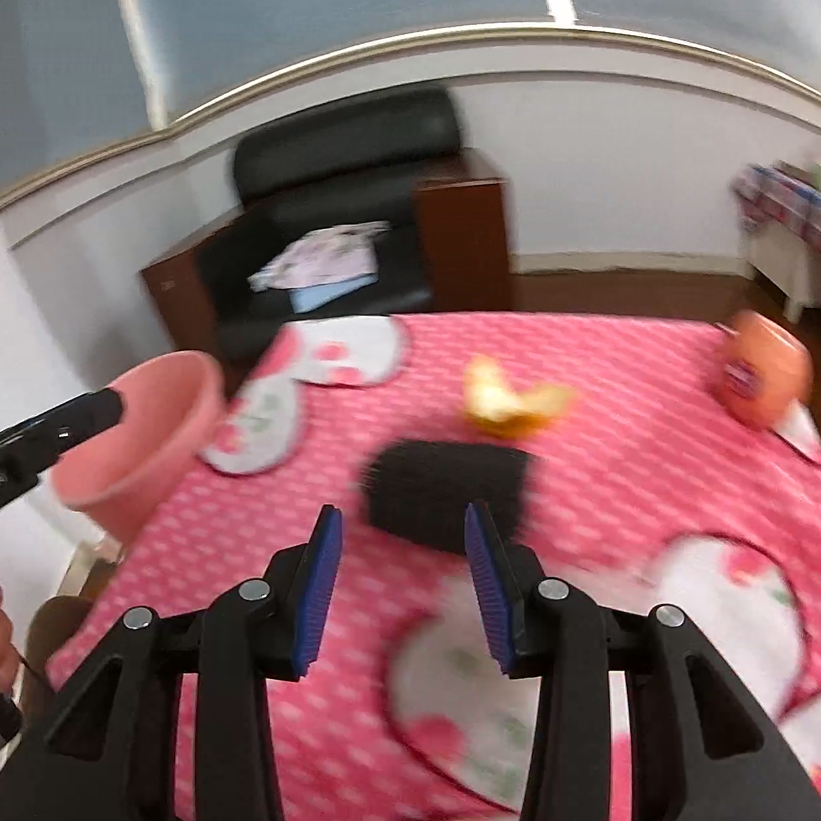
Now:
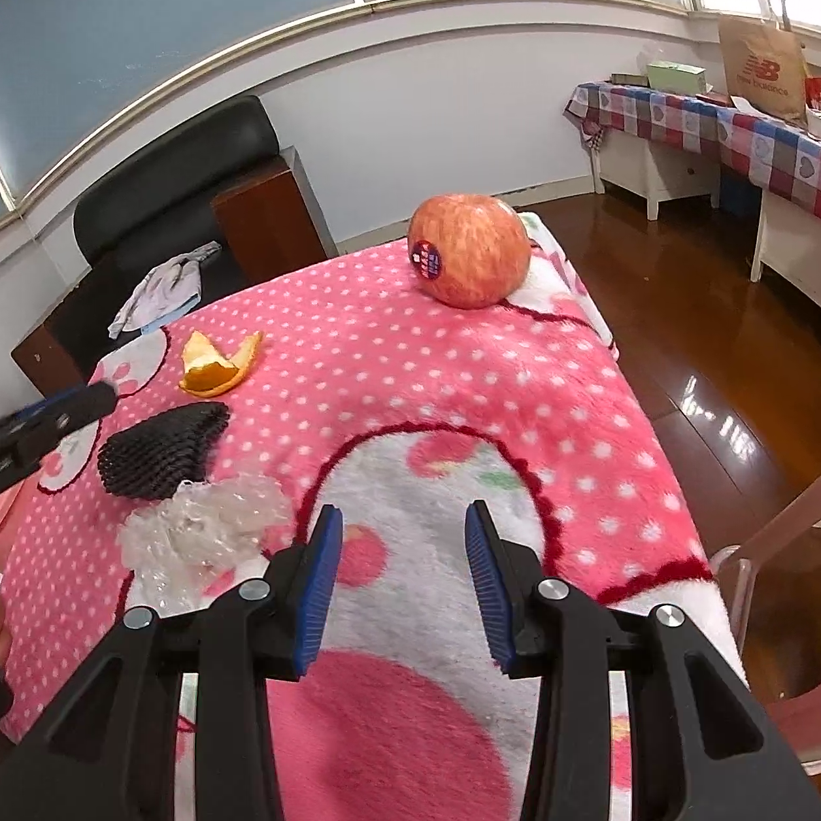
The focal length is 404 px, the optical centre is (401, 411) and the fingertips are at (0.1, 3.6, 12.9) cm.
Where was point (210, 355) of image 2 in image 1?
[505, 390]
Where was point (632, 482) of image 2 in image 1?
out of view
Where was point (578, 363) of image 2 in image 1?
out of view
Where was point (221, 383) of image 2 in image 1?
[522, 428]
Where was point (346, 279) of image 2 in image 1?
[633, 349]
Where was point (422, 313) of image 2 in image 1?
[717, 419]
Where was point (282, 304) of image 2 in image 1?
[563, 350]
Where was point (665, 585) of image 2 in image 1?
out of view
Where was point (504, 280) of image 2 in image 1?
[783, 415]
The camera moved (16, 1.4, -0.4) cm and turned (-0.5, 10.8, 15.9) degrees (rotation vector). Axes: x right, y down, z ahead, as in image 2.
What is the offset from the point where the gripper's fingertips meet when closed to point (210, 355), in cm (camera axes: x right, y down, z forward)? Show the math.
In image 1: (505, 390)
Lens distortion: too large to triangulate
Depth ~ 27.6 cm
Right of the camera ~ -14.3 cm
Down from the camera ~ -4.2 cm
Offset = (right, down, depth) - fingertips = (-14.3, -4.2, 27.6) - (0.1, 3.6, 12.9) = (-14.4, -7.8, 14.7) cm
Is that point where the fingertips would close? no
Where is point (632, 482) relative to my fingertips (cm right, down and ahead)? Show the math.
In image 1: out of view, so can't triangulate
Depth ~ 14.3 cm
Right of the camera ~ 9.4 cm
Down from the camera ~ 2.9 cm
Offset = (right, down, depth) - fingertips = (9.4, 2.9, 14.3) - (0.1, 3.6, 12.9) = (9.3, -0.7, 1.4) cm
Is that point where the fingertips would close? no
